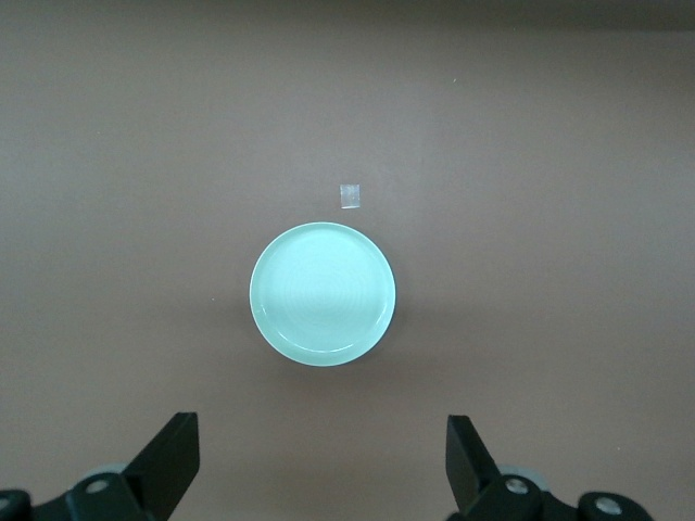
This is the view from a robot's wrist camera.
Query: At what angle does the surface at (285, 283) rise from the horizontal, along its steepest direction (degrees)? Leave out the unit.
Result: 1
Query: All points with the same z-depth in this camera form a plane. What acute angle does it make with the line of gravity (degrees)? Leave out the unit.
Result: 85
